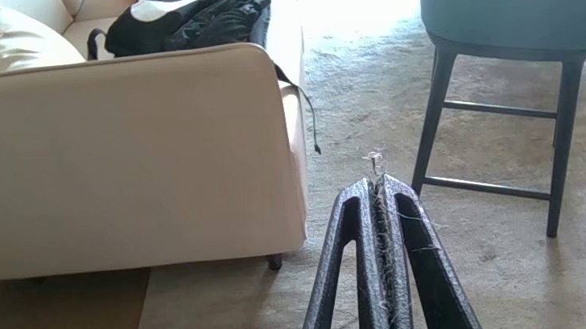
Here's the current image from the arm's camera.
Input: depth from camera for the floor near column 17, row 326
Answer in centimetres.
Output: 132.9cm
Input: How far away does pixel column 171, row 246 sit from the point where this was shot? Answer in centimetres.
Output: 117.5cm
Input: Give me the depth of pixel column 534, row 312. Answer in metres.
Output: 1.136m
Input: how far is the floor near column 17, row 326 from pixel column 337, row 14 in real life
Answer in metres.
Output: 1.665m
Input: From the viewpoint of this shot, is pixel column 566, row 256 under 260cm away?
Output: yes
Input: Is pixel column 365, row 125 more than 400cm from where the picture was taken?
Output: no
